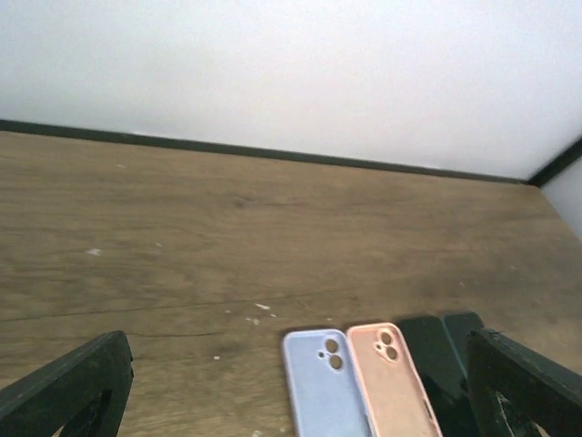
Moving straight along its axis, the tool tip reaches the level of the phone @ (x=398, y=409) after 18.5 centimeters.
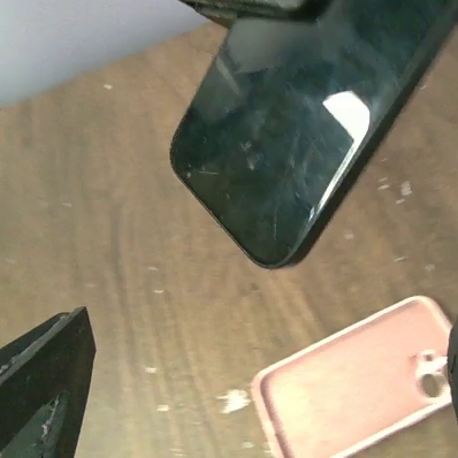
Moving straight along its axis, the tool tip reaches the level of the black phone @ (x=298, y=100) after 5.7 centimeters.
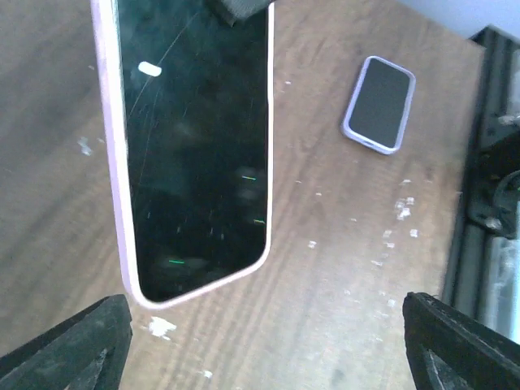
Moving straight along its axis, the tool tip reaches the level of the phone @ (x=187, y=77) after 5.4 centimeters.
